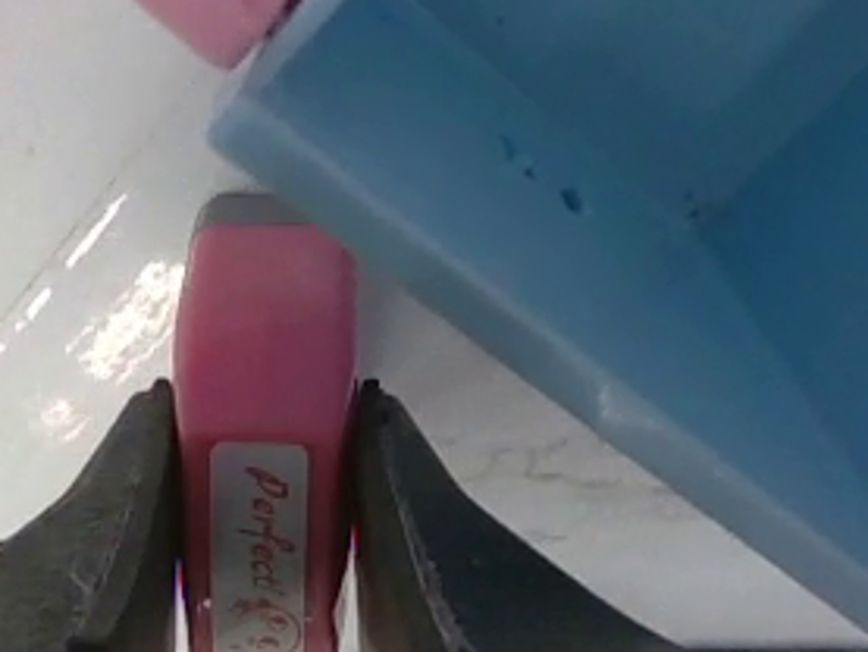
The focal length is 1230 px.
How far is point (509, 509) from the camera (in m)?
0.19
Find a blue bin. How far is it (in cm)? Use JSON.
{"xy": [803, 67], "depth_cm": 15.4}
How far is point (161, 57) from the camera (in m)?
0.16
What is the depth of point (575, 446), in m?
0.18
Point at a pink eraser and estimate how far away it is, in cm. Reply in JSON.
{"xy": [267, 302], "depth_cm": 12.7}
